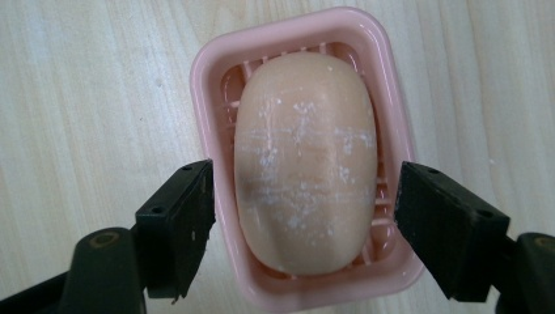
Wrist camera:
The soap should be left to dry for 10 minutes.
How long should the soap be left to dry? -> It should be left to dry for 10 minutes.
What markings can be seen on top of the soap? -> The soap has scattered white specks and patches on its surface.
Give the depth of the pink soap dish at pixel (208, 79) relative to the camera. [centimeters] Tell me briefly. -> Its depth is about 11.6 centimetres.
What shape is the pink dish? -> A rectangle with rounded corners
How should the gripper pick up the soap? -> Grip it gently but securely by its sides, since soap can be slippery.
